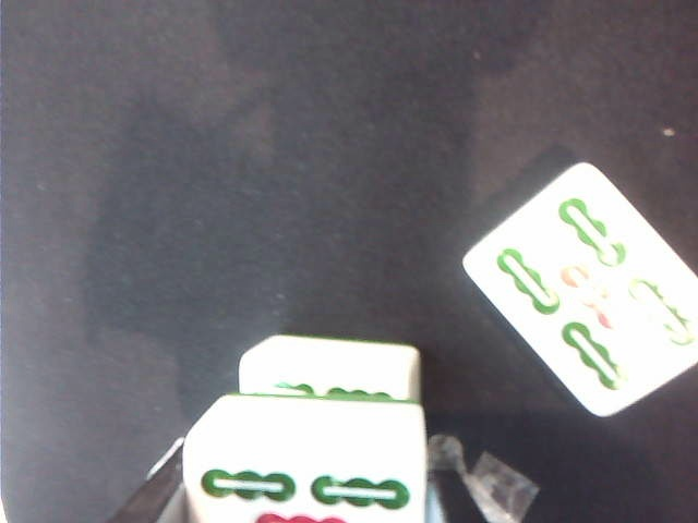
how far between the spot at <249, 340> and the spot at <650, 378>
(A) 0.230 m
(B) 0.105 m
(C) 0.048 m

(B) 0.105 m

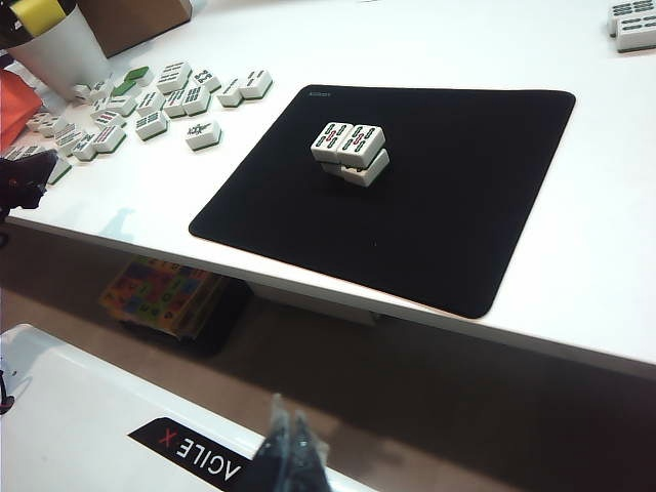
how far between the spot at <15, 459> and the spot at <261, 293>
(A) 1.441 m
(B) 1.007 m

(B) 1.007 m

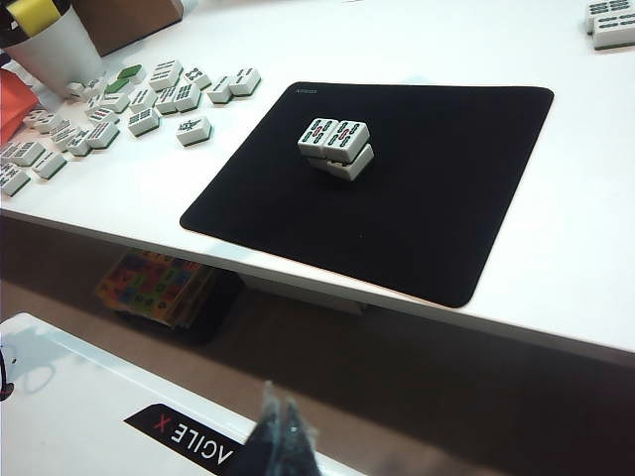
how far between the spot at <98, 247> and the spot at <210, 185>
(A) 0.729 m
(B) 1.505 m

(B) 1.505 m

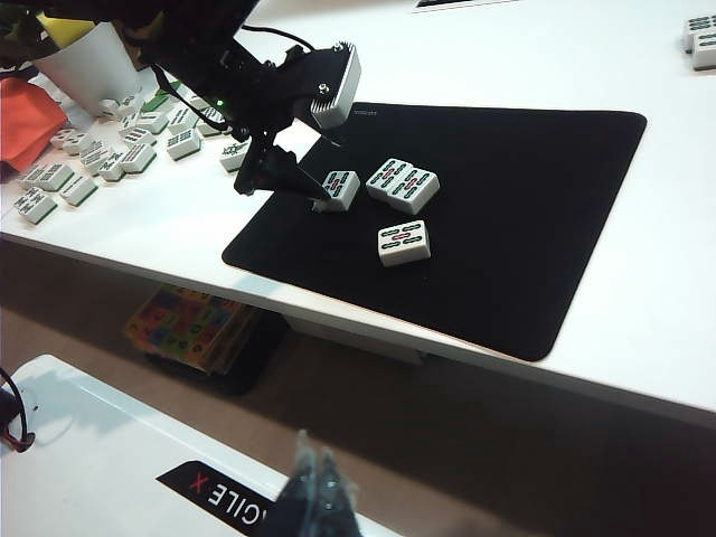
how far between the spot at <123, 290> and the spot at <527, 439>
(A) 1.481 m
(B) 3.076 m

(A) 1.481 m

